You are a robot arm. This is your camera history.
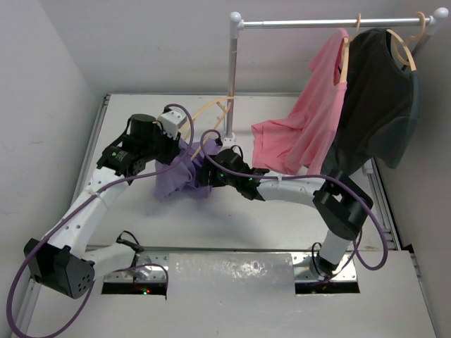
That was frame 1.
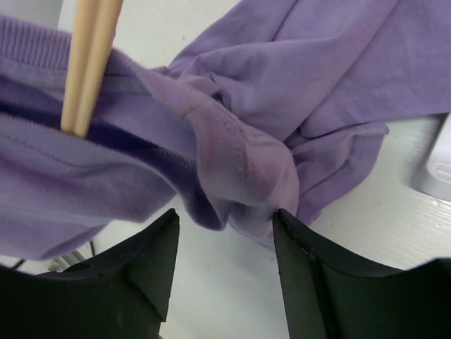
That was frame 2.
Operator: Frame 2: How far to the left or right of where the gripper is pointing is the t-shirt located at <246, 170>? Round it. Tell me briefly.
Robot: 1 cm right, approximately.
